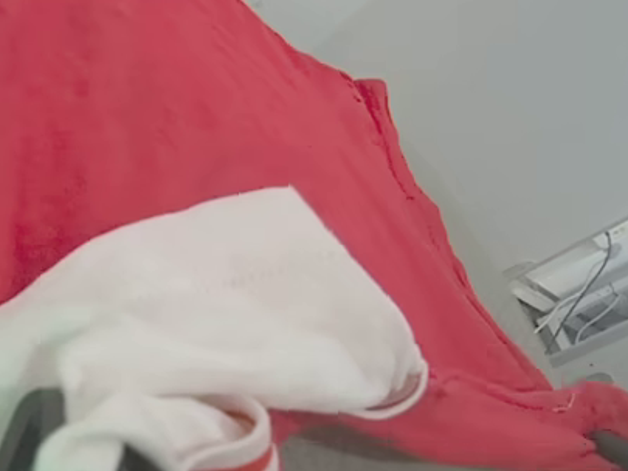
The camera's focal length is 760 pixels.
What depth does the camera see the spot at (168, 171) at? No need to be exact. 22 cm
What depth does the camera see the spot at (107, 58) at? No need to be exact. 22 cm
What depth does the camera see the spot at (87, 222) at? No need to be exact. 18 cm
